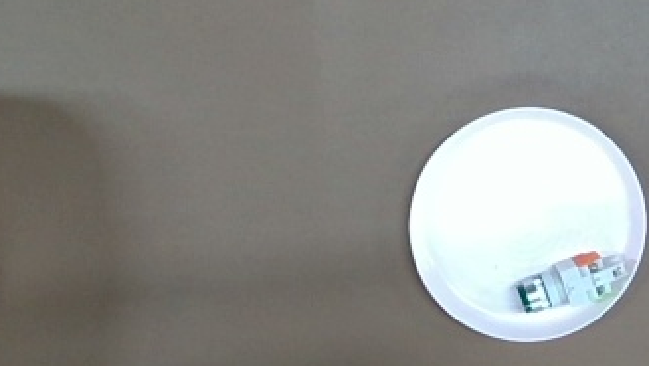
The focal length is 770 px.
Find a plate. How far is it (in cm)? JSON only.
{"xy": [527, 188], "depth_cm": 60.9}
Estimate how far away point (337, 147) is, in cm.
61.5
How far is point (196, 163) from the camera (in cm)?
62.2
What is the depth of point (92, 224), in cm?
63.3
